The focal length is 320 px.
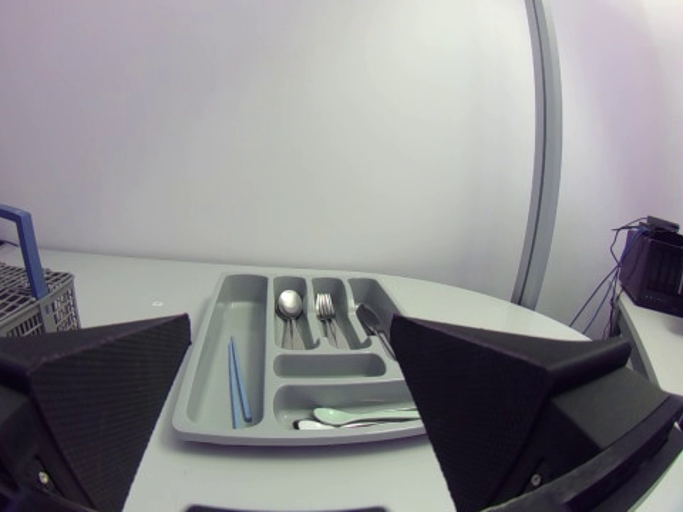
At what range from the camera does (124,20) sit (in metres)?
0.54

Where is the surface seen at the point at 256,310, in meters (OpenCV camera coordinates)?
(-0.144, 0.096, 0.540)

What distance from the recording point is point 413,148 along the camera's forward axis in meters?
0.78

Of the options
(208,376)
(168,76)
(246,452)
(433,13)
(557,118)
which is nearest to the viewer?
(246,452)

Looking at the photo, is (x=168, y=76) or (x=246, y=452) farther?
(x=168, y=76)

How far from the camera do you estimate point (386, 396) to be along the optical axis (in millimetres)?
329

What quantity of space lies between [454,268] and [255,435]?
772 mm

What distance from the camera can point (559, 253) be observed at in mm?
942

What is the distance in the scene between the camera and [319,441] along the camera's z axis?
248mm

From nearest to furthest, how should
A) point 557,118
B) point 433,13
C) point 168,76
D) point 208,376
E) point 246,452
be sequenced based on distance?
point 246,452 → point 208,376 → point 557,118 → point 168,76 → point 433,13

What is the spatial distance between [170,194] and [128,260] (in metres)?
0.21

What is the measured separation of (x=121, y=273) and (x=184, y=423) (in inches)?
21.01

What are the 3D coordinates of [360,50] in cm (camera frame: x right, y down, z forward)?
(6.4, -50.3, 68.4)

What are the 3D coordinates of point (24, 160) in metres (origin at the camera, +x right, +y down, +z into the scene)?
(-0.944, -0.285, 0.590)

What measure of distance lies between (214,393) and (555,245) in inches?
42.48

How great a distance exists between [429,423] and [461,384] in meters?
0.02

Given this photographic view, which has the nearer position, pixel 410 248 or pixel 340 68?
pixel 340 68

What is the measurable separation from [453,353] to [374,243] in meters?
0.77

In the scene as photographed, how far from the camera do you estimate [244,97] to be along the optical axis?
26.67 inches

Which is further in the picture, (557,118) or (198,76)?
(198,76)

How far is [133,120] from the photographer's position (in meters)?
0.64

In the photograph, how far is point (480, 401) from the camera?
0.06 metres

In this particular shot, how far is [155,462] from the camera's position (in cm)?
20.8
